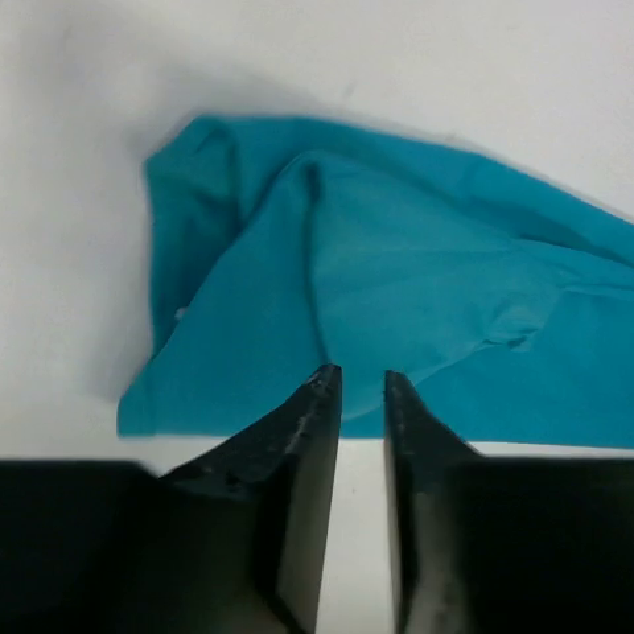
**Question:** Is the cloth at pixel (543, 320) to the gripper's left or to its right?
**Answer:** right

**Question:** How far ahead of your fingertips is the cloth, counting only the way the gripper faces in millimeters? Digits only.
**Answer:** 121

